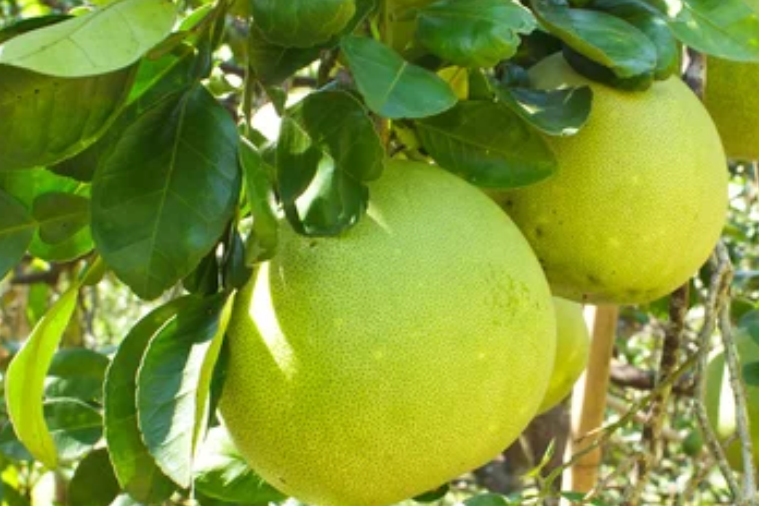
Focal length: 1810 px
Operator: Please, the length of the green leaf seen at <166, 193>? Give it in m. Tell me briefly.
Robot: The longest visible dimension of the green leaf seen at <166, 193> is 0.092 m.
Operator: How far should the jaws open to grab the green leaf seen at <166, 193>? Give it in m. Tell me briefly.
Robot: Width-wise, the green leaf seen at <166, 193> comes in at 0.061 m.
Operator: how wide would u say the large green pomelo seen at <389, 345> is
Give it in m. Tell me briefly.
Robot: The estimated width of the large green pomelo seen at <389, 345> is 0.145 m.
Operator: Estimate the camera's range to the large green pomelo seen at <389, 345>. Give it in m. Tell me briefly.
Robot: The range from the camera to the large green pomelo seen at <389, 345> is 0.835 m.
